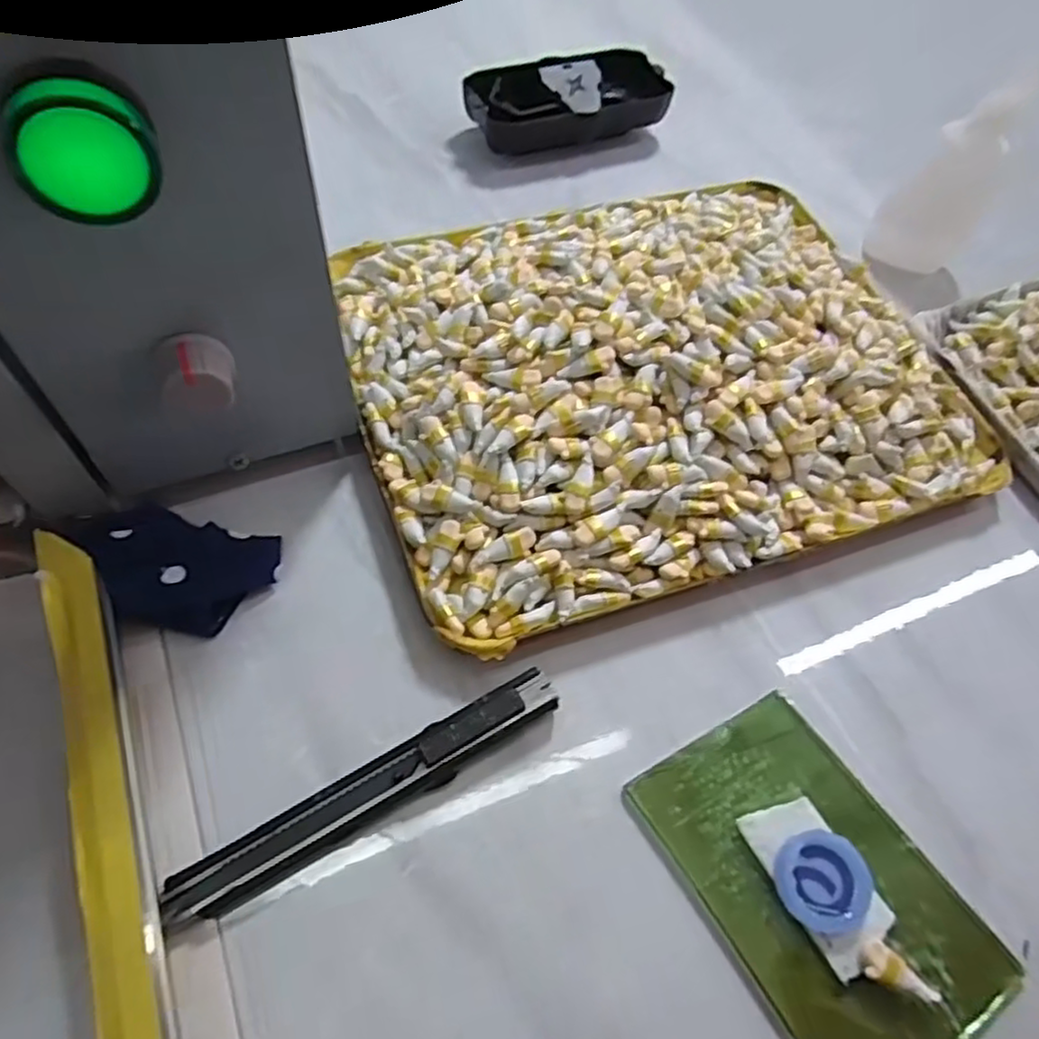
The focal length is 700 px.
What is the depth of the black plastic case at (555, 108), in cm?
38.6
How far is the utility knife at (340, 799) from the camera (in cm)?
21.3
